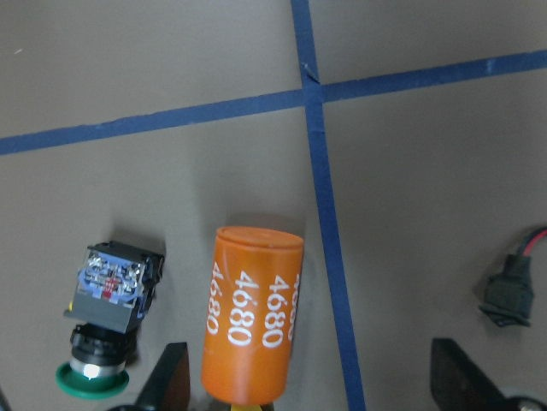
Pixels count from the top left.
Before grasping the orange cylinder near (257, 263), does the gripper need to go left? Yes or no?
yes
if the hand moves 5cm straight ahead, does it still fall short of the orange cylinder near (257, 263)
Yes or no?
no
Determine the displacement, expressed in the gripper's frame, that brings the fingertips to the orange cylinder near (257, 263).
left 2.1cm, up 2.9cm, forward 2.7cm
